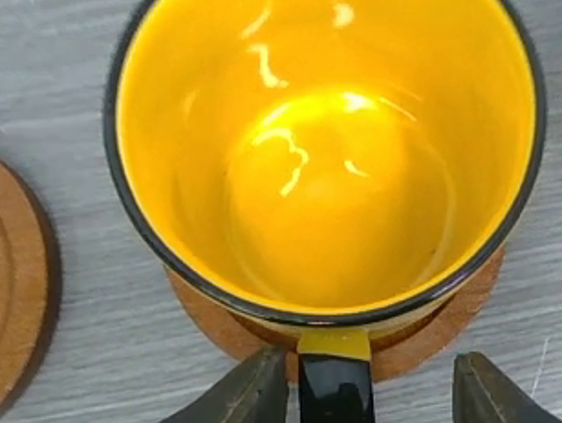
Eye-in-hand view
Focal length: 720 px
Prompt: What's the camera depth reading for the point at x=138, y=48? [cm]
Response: 15.1

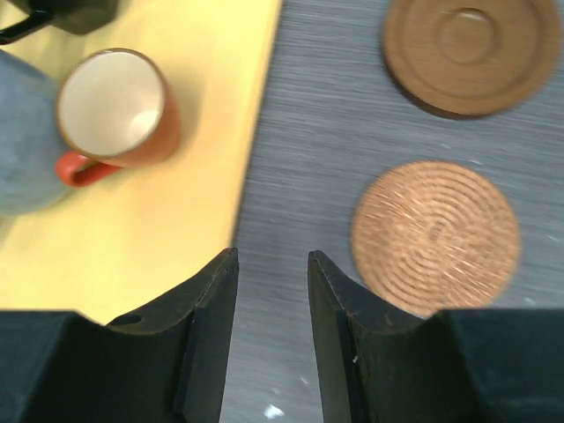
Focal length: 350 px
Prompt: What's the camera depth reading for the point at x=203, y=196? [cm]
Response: 23.1

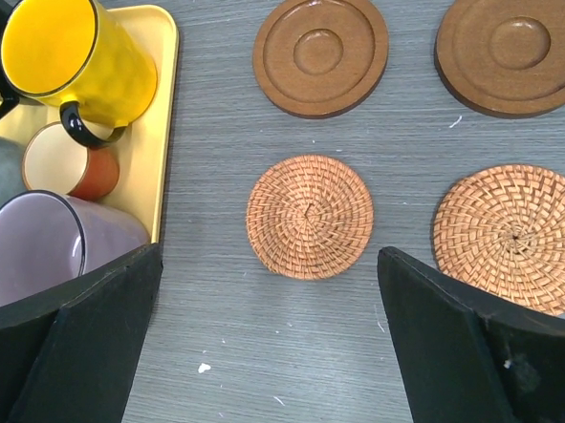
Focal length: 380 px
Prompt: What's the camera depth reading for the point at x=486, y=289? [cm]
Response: 25.7

